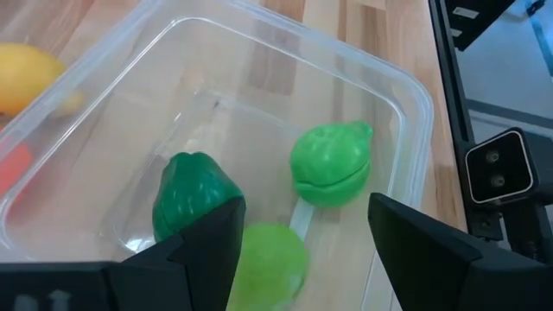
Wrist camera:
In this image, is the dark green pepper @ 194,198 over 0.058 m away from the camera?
Yes.
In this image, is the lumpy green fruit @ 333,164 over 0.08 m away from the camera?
Yes.
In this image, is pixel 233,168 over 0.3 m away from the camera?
No.
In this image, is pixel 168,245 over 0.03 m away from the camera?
Yes.
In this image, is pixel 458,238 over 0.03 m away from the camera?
Yes.
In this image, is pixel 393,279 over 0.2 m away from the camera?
No.
